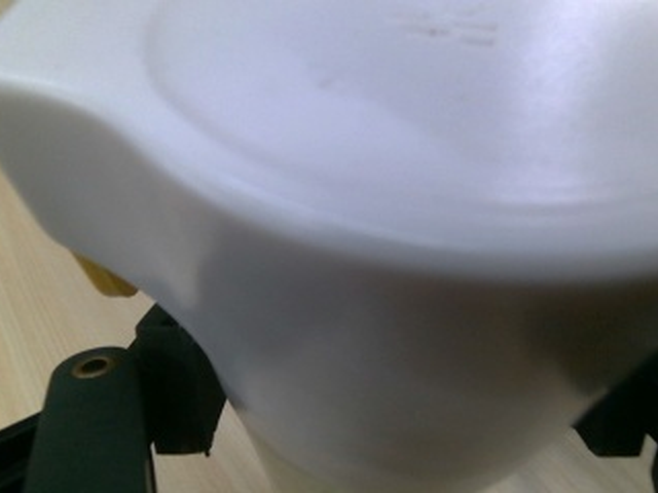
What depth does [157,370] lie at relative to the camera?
0.07 metres

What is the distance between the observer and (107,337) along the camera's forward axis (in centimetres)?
20.4

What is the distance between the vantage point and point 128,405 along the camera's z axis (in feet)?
0.20

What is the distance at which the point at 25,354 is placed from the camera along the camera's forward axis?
0.20 meters

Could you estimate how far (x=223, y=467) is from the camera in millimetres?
170

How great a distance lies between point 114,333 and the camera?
20.6 centimetres

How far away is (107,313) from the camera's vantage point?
0.21 metres

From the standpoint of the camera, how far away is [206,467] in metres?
0.17
